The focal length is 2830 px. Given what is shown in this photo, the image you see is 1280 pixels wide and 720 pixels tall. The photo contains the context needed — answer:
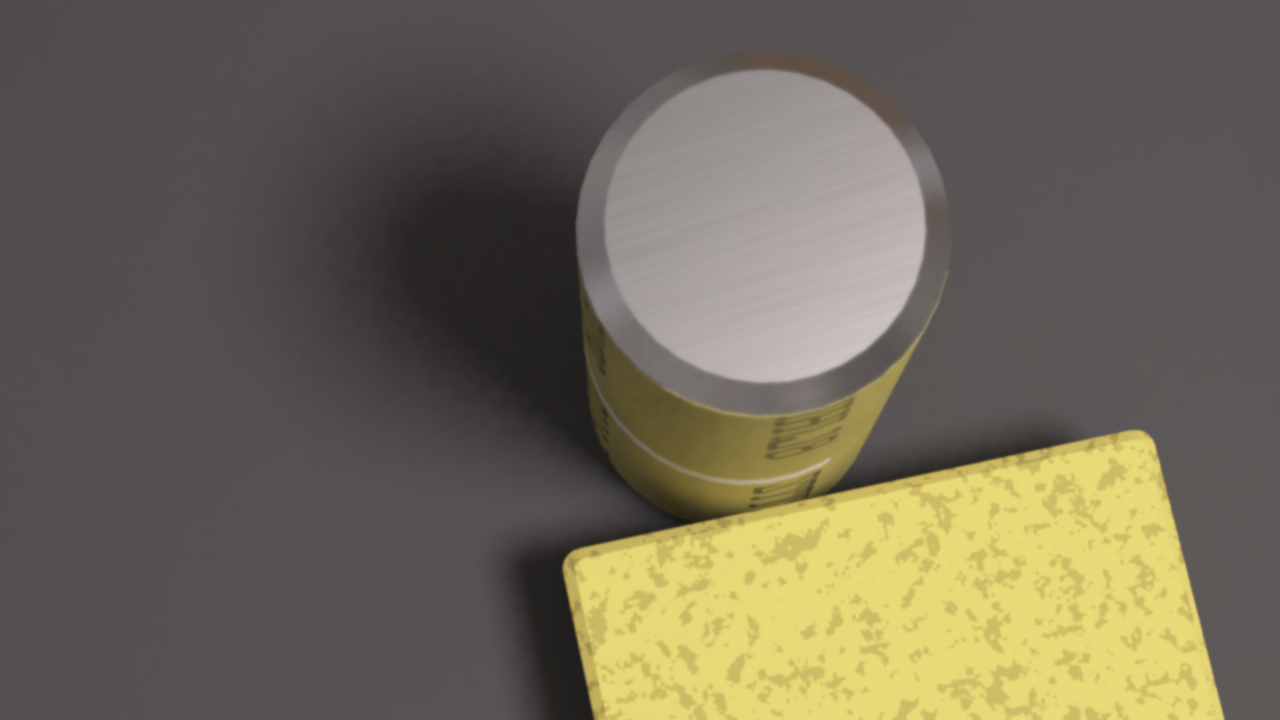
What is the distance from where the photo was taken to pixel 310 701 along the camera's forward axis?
517 millimetres

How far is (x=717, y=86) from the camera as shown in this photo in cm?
39.9

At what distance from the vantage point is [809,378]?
39.2 centimetres

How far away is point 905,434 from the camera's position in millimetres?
526

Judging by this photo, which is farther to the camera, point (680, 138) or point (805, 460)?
point (805, 460)

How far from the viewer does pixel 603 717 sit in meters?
0.481

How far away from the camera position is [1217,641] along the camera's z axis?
0.519m

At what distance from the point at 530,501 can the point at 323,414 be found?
42mm

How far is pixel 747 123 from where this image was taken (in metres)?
0.398

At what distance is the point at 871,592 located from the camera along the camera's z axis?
0.485 metres

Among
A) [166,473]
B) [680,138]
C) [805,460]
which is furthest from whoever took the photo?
[166,473]

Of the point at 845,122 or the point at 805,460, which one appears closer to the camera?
the point at 845,122

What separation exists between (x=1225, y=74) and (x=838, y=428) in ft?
0.508

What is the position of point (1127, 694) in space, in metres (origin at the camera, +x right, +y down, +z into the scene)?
(0.083, 0.057, 0.482)

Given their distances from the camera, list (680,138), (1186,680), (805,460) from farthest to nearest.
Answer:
(1186,680) → (805,460) → (680,138)

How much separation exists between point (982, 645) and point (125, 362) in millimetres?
168

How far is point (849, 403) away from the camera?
40.2cm

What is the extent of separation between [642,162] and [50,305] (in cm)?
17.4

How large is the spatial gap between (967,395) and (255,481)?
13.3 centimetres

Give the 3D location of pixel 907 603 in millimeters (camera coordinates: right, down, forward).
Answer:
(46, 42, 485)

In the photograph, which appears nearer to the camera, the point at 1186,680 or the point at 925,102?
the point at 1186,680

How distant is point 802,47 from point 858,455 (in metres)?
0.079

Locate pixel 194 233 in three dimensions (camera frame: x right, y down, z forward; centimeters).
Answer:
(-8.4, -2.4, 53.3)
